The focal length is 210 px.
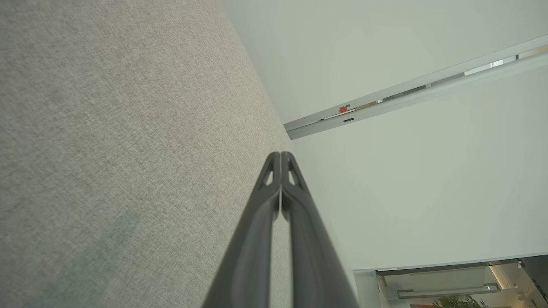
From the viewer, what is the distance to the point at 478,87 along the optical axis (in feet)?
1.87

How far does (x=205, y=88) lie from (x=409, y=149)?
0.73 meters

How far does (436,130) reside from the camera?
0.66m

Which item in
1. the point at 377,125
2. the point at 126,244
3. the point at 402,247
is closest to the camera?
the point at 126,244

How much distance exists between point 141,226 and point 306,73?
0.62 metres

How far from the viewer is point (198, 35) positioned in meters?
0.26

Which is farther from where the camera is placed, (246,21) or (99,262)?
(246,21)

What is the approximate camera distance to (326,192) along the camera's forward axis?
0.90 meters

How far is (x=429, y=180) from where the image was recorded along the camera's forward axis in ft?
2.47

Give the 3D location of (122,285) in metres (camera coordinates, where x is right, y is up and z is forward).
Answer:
(-0.096, -0.088, 0.125)

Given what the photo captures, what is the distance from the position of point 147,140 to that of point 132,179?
1.29 inches

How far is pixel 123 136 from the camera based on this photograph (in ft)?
0.48

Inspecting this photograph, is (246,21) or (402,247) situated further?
(402,247)

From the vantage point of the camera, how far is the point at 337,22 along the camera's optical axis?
564mm

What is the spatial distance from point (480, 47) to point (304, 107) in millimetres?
499

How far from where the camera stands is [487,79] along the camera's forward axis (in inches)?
21.83

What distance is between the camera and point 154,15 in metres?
0.20

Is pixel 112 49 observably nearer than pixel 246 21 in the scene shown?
Yes

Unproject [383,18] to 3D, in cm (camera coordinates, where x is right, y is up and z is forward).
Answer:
(28.5, 33.6, 53.6)

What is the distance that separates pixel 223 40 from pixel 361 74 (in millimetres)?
460

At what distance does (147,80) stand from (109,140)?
0.213ft

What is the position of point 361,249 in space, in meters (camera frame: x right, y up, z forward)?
(0.444, -0.531, 1.065)

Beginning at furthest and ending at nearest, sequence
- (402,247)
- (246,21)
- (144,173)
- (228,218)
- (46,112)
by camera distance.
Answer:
(402,247) → (246,21) → (228,218) → (144,173) → (46,112)
